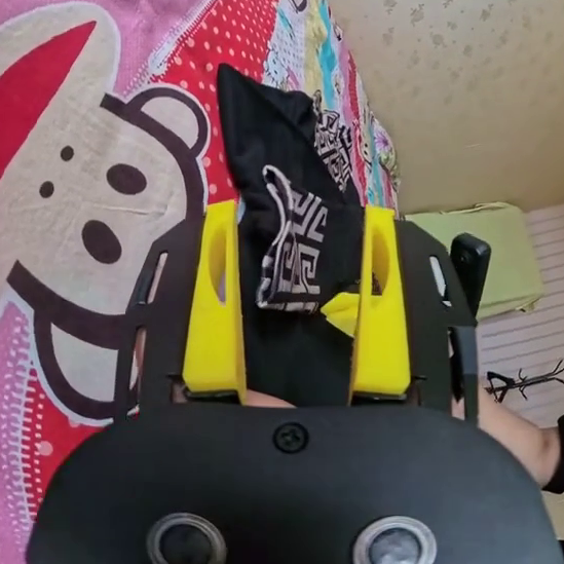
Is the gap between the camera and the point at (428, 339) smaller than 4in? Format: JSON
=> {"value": true}
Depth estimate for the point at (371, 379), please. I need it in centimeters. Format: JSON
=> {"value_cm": 6.9}
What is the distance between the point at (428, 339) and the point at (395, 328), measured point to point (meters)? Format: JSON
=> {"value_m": 0.010}
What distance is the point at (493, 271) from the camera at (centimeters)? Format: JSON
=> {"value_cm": 207.7}
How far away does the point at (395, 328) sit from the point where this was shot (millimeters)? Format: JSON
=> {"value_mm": 77}
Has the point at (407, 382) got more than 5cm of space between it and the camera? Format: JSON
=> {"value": true}
